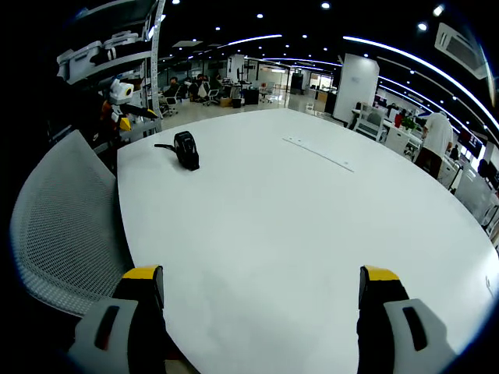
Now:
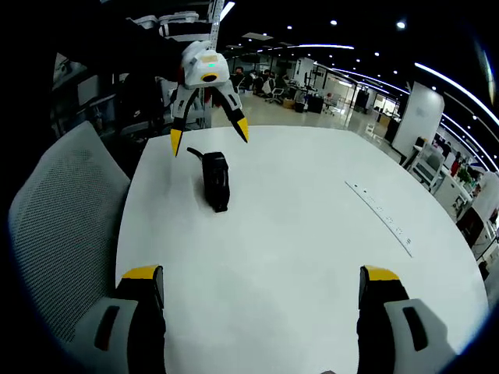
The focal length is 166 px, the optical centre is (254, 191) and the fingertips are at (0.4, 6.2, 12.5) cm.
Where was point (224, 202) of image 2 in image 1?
[196, 163]
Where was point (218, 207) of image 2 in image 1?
[193, 167]
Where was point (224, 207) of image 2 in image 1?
[197, 165]
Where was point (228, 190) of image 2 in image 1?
[197, 154]
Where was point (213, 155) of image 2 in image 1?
[182, 134]
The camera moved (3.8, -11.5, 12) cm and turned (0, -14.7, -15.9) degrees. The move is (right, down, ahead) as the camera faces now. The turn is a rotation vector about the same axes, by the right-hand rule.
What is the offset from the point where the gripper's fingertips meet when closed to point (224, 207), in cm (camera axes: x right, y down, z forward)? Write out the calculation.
Match in image 1: (197, 165)
Lens distortion: small
With the camera's turn undone = (197, 165) rotated by (0, 14.7, 15.9) degrees = (250, 158)
Parallax in y = 158 - 207 = -49 px
Pixels from centre = 158 - 191 = -33 px
Depth = (focal length * move down - pixels from centre * move ahead) / parallax = (166 * (-11.5) - (-33) * 12) / (-49) = (-1909 - (-396)) / (-49) = -1513 / (-49) = 30.9 cm
Right of the camera ~ -5.7 cm
Down from the camera ~ 3.1 cm
From the fingertips = (right, down, depth) - fingertips = (-5.7, 3.1, 30.9) - (0.4, 6.2, 12.5) = (-6.1, -3.1, 18.4) cm
Is that point where the fingertips would close? no
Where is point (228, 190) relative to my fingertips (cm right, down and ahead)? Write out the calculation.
Match in image 1: (197, 154)
Lens distortion: too large to triangulate
Depth by eye ~ 31.1 cm
Right of the camera ~ -5.0 cm
Down from the camera ~ -0.1 cm
From the fingertips = (right, down, depth) - fingertips = (-5.0, -0.1, 31.1) - (0.4, 6.2, 12.5) = (-5.4, -6.3, 18.6) cm
Is that point where the fingertips would close? no
